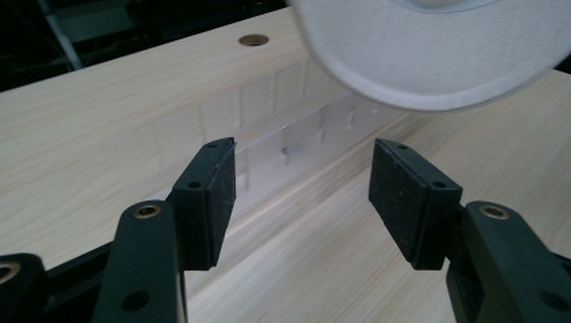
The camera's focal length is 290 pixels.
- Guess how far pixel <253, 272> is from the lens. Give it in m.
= 0.202
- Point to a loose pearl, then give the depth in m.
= loose pearl not visible
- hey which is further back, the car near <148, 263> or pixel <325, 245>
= not in the image
